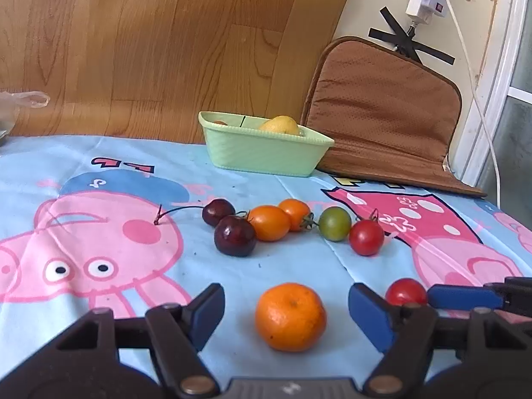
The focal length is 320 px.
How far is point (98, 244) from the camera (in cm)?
19.3
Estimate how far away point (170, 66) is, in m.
0.437
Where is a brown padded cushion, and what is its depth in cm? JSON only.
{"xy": [391, 114], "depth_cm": 58.0}
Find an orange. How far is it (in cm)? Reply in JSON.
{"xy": [289, 312], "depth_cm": 14.8}
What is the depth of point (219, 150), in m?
0.364
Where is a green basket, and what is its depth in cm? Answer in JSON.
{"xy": [236, 146], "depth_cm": 36.0}
